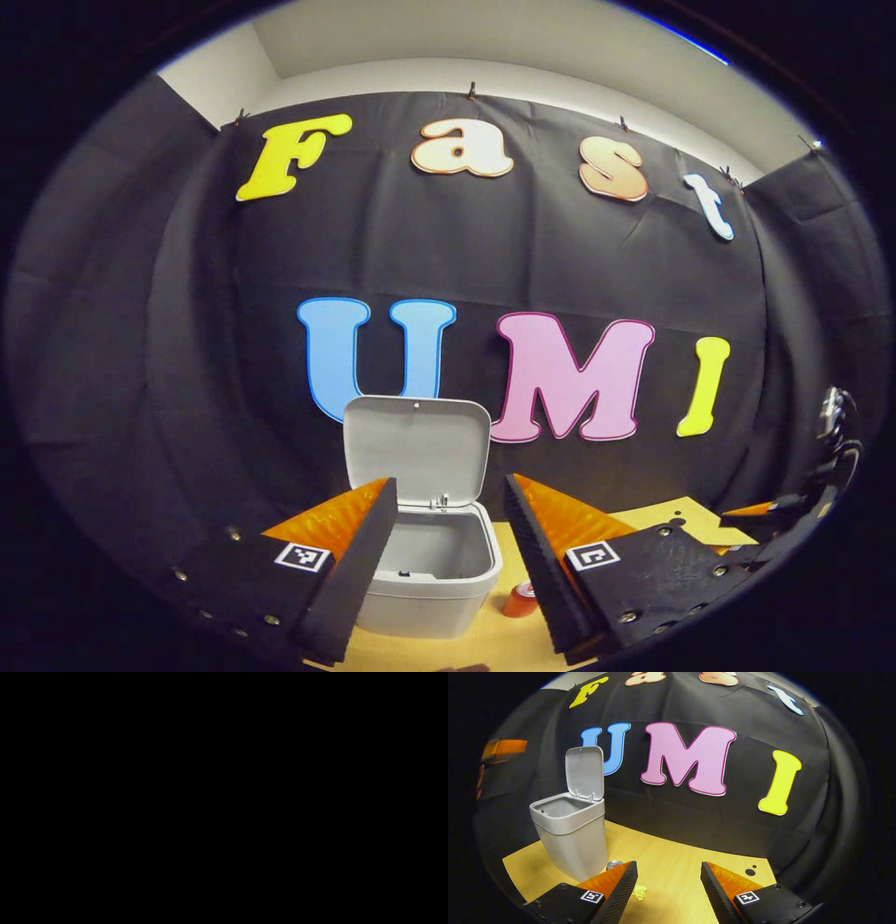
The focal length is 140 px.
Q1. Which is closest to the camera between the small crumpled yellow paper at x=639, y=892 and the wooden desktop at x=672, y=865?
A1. The small crumpled yellow paper.

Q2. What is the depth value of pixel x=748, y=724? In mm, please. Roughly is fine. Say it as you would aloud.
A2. Three hundred eighty-seven millimetres.

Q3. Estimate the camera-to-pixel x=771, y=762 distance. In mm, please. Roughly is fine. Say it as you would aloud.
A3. Four hundred millimetres.

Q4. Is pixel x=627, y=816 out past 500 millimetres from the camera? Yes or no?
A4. Yes.

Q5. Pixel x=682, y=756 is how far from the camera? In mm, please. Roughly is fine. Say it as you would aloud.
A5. Four hundred ninety-five millimetres.

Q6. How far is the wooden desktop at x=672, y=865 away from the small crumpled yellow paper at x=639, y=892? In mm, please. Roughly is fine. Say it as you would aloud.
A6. Two hundred three millimetres.

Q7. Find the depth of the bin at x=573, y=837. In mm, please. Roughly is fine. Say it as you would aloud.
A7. Two hundred fifty-eight millimetres.

